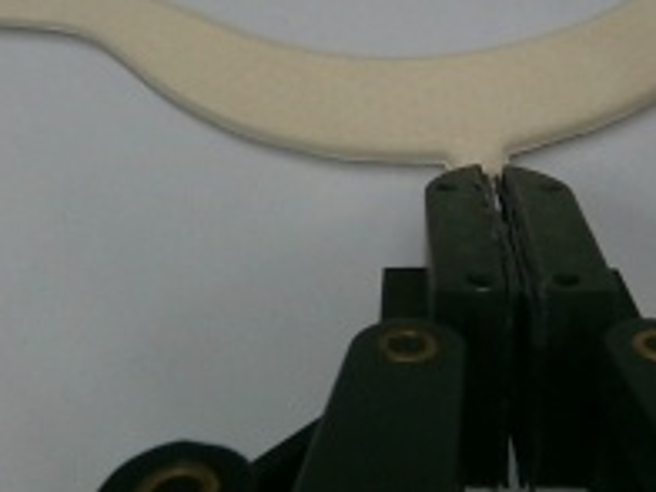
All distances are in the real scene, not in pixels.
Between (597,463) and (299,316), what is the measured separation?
43 mm

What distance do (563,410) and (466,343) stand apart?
12mm

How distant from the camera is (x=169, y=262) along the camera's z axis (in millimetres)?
106

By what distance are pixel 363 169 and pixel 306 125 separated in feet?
0.036

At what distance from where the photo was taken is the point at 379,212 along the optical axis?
4.06 inches

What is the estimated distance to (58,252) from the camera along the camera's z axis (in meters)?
0.130

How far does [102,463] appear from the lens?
108 mm

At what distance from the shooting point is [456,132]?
104 mm

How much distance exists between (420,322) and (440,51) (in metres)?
0.056

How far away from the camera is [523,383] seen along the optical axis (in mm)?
76

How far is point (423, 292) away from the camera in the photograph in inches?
3.27

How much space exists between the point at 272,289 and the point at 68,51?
0.241 ft

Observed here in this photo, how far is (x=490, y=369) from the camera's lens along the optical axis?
7.4cm

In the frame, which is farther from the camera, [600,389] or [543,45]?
[543,45]

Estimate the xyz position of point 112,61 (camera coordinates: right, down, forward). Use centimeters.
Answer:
(-3.8, -3.3, 13.6)

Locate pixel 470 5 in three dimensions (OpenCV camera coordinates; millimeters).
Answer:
(25, -42, 121)

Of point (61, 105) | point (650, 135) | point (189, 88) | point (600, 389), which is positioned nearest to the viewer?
point (600, 389)

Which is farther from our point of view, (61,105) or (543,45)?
(61,105)

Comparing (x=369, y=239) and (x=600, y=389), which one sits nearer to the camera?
(x=600, y=389)

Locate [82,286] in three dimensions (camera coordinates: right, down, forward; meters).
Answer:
(-0.040, 0.006, 0.127)

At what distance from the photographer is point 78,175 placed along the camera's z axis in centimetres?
13.4

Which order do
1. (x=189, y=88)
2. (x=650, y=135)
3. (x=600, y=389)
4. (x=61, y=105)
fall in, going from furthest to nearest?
1. (x=61, y=105)
2. (x=189, y=88)
3. (x=650, y=135)
4. (x=600, y=389)
